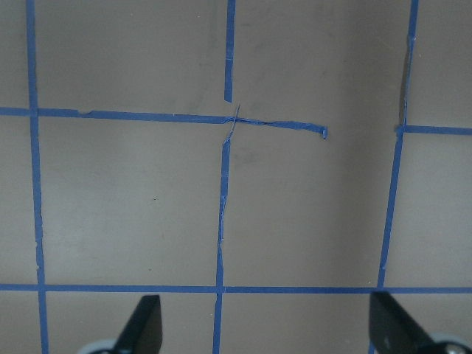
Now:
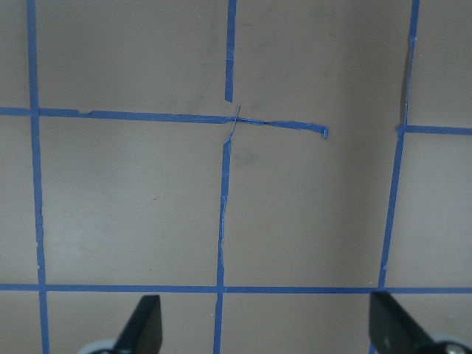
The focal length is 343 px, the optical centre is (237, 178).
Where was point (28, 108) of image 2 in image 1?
[27, 108]
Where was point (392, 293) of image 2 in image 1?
[392, 293]
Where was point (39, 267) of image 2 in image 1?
[38, 267]
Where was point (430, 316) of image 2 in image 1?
[429, 316]
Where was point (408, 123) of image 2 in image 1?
[408, 123]
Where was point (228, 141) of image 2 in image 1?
[228, 141]
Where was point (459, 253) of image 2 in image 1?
[459, 253]
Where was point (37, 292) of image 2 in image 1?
[36, 292]
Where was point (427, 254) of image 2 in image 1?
[426, 254]
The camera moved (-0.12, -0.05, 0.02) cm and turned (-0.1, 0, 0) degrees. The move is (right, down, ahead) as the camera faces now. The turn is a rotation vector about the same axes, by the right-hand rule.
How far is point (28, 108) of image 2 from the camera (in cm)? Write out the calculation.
Same point in image 1: (27, 108)
Lens distortion: small
Corrected for the turn = (27, 108) rotated by (0.1, 0, 0) degrees = (27, 107)
Shift in x = 27 - 28 = -1 px, too small to triangulate
Estimated depth ~ 42.2 cm
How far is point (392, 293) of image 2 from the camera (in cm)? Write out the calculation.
Same point in image 1: (392, 293)
Lens distortion: small
Corrected for the turn = (392, 293) rotated by (0.1, 0, 0) degrees = (392, 292)
Shift in y = 292 - 293 = -1 px, too small to triangulate
Estimated depth ~ 50.4 cm
